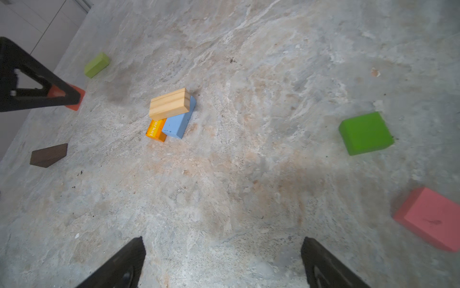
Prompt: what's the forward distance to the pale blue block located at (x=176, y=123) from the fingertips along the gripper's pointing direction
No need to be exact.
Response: ~16 centimetres.

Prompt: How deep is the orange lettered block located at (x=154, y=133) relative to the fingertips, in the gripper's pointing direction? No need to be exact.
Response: ~17 centimetres.

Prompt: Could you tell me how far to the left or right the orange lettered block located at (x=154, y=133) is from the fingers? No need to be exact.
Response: 10 centimetres left.

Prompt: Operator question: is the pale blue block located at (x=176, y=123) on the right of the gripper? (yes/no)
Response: No.

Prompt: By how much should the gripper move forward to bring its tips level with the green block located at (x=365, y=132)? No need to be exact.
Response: ~8 centimetres.

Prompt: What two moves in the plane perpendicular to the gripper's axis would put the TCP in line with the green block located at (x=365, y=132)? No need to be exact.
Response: 13 centimetres right, 4 centimetres up.

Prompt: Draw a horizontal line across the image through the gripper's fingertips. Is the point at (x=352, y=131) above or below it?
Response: Above.

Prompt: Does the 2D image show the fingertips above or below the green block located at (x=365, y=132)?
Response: Below.

